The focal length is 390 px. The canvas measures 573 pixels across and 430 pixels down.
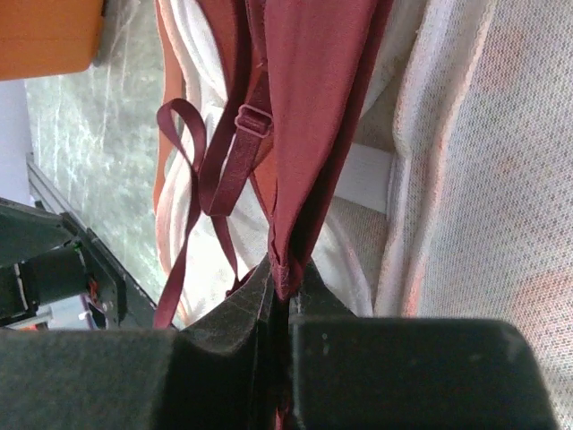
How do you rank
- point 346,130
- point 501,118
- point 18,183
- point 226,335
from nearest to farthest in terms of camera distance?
1. point 226,335
2. point 346,130
3. point 501,118
4. point 18,183

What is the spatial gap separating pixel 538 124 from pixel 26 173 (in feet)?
2.527

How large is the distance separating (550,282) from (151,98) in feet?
0.950

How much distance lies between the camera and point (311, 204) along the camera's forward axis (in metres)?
0.111

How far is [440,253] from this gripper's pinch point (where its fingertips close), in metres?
0.058

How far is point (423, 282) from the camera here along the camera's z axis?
156mm

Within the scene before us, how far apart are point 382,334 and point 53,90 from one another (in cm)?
58.1

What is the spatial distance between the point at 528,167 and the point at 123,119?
0.334 meters

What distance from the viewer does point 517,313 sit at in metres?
0.130

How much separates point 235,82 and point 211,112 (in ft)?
0.129

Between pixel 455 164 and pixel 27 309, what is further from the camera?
pixel 27 309

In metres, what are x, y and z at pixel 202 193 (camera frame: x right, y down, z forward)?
(-0.044, -0.012, 0.208)

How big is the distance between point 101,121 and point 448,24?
1.199ft

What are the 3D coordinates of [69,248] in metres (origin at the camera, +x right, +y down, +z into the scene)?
(-0.260, 0.040, 0.476)

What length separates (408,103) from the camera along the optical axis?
4.98 inches

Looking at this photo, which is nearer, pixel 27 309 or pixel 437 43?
pixel 437 43

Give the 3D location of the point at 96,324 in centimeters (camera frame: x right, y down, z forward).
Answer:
(-25.2, 14.6, 52.7)

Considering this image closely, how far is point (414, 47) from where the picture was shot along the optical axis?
121 millimetres

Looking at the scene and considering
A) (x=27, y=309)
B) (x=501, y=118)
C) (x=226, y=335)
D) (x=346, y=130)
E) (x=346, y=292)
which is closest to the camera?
(x=226, y=335)

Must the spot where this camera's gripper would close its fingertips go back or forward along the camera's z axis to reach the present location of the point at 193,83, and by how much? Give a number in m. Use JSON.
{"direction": "forward", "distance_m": 0.075}

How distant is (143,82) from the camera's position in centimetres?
31.3

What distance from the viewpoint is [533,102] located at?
0.117 m

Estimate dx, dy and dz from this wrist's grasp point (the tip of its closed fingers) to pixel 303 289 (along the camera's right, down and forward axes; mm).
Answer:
(3, 2, -47)

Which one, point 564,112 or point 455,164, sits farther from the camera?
point 455,164

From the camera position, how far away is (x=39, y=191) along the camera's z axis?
0.650 metres

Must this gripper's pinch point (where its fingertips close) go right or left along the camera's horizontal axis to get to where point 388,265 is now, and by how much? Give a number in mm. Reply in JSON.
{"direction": "right", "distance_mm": 38}

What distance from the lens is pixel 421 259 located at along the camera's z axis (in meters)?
0.149
